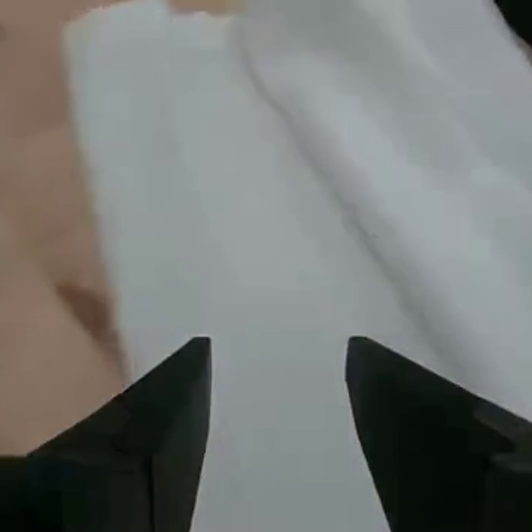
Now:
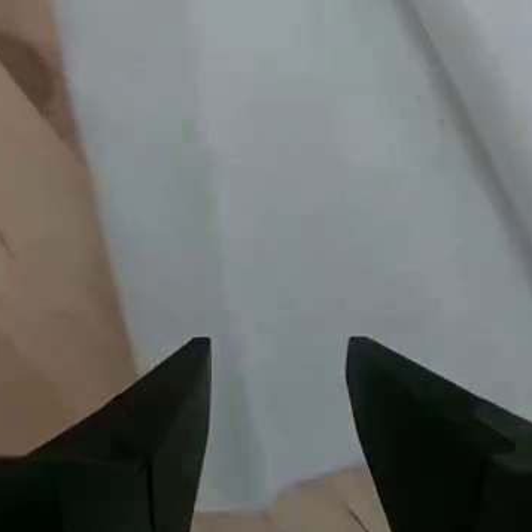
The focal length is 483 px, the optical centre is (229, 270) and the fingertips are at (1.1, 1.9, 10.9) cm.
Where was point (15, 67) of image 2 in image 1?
[77, 304]
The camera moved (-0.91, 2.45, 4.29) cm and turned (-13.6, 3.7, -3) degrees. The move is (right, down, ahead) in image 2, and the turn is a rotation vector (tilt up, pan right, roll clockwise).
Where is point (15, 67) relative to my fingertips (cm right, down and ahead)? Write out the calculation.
Same point in image 1: (77, 304)
Lens distortion: small
Corrected for the turn = (77, 304) rotated by (13.6, -3.7, 3) degrees = (41, 179)
Disparity in y = 179 - 67 = 112 px
Pixels from centre = 179 - 270 = -91 px
Depth = (focal length * move down - pixels from centre * move ahead) / disparity = (483 * 2.45 - (-91) * 4.29) / 112 = (1183.35 - (-390.39)) / 112 = 1573.74 / 112 = 14.1 cm
Right of the camera = (x - centre x) * depth / focal length = (15 - 229) * 14.1 / 483 = -6.2 cm
Down from the camera = (y - centre y) * depth / focal length = (67 - 270) * 14.1 / 483 = -5.9 cm
Offset = (right, down, depth) - fingertips = (-6.2, -5.9, 14.1) - (1.1, 1.9, 10.9) = (-7.3, -7.8, 3.2) cm
Between the fingers? no
